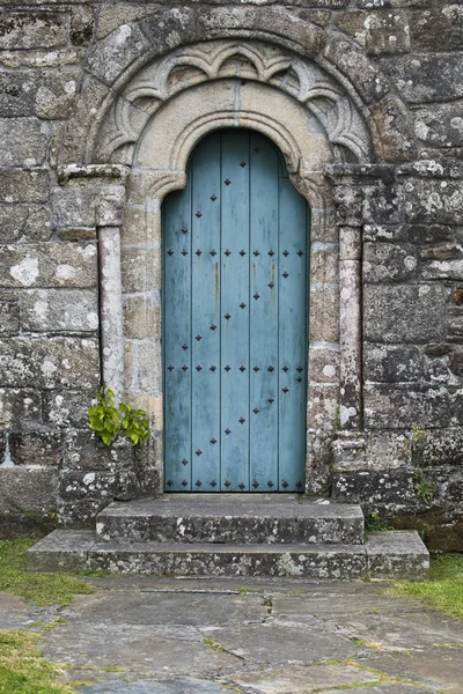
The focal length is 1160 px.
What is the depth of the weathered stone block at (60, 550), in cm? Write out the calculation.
Opposite edges: (28, 549), (88, 551)
Real size: about 32.8 cm
Apparent size = sqrt((88 - 28)^2 + (551 - 549)^2) = 60 px
Depth = focal length * real size / apparent size = 1160 * 32.8 / 60 = 634.1 cm
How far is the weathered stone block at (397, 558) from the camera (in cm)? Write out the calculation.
Opposite edges: (366, 555), (429, 555)
Real size: about 33.3 cm
Apparent size = 429 - 366 = 63 px
Depth = focal length * real size / apparent size = 1160 * 33.3 / 63 = 613.1 cm
